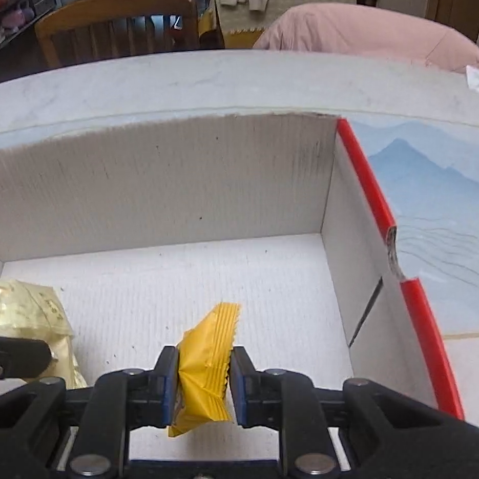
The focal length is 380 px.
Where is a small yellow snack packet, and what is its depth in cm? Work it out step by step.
Position in the image: (208, 368)
Endpoints: (199, 426), (208, 311)
Size in the image = sqrt((208 - 199)^2 + (426 - 311)^2) = 115 px
True size ≈ 4.5 cm
Distance = focal length * true size / size in the image = 380 * 4.5 / 115 = 14.9 cm
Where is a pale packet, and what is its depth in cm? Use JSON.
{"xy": [18, 312], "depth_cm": 15.6}
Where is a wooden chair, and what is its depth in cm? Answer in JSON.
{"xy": [121, 25], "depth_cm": 90.3}
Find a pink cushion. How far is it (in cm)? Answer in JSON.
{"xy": [361, 35], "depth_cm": 57.9}
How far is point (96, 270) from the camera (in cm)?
28.9
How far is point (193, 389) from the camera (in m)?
0.135
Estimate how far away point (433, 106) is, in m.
0.405
